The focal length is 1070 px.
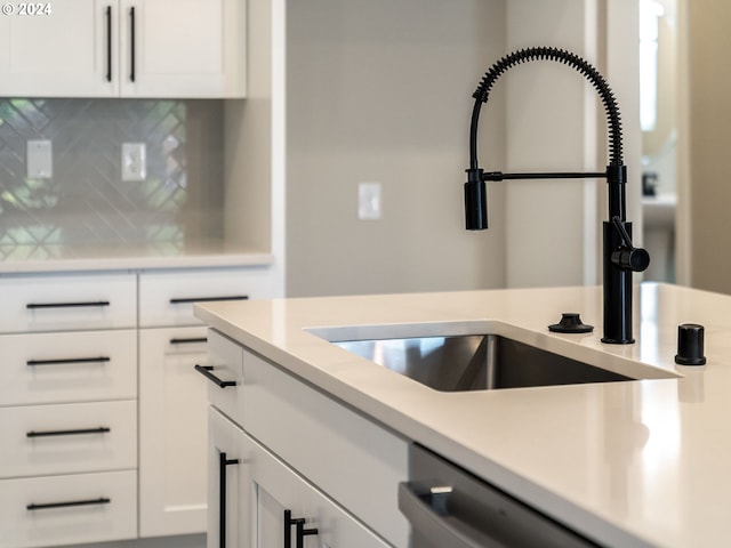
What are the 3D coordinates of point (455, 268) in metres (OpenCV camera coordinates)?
(0.32, -0.02, 3.79)

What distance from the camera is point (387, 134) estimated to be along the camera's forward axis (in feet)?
12.0

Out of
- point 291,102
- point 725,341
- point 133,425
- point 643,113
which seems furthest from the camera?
point 643,113

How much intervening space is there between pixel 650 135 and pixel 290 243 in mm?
4627

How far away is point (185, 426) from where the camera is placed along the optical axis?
3.05 m

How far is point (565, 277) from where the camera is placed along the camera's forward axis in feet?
11.4

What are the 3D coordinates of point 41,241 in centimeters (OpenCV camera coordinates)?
(-106, -11, 350)

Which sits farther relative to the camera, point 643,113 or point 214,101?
point 643,113

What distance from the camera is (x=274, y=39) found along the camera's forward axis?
3080 mm

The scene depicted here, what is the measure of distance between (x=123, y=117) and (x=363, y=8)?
88 centimetres

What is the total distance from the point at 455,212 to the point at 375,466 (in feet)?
8.48

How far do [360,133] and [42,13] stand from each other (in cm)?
110

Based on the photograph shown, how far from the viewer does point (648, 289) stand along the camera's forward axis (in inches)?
88.3

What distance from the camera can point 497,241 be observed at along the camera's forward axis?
150 inches

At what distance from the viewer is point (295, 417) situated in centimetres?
152

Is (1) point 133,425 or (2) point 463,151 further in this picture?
(2) point 463,151

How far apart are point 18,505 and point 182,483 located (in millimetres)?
448

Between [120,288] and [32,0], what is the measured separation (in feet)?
2.96

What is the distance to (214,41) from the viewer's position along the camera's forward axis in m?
3.25

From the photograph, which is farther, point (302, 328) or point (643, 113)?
point (643, 113)

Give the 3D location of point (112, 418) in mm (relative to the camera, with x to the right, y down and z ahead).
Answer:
(-706, 403, 2979)

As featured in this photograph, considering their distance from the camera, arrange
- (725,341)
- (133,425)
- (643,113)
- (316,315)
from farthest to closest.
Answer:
1. (643,113)
2. (133,425)
3. (316,315)
4. (725,341)

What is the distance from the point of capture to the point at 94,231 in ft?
11.7
